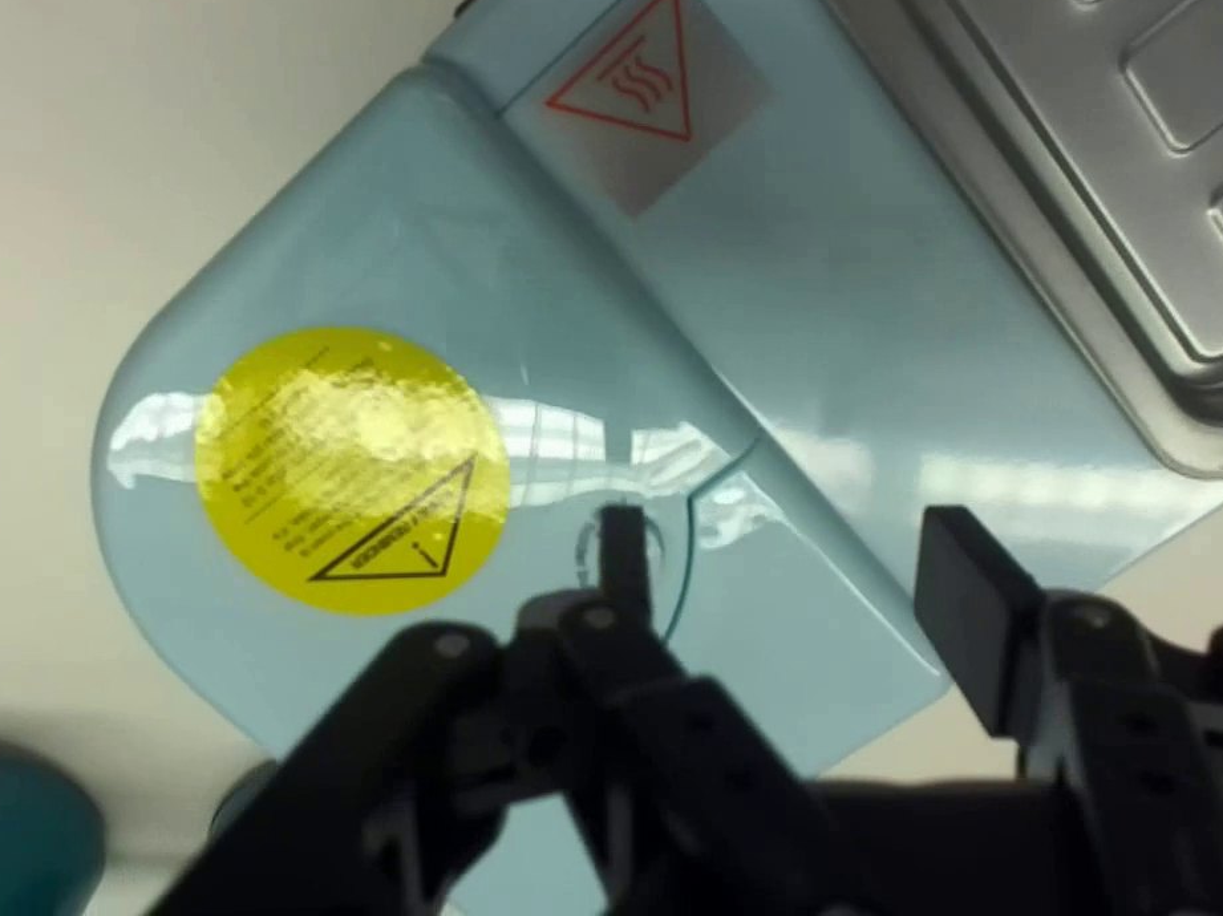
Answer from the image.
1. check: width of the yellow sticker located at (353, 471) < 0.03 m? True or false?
false
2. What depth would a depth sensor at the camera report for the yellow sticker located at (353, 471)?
0.200 m
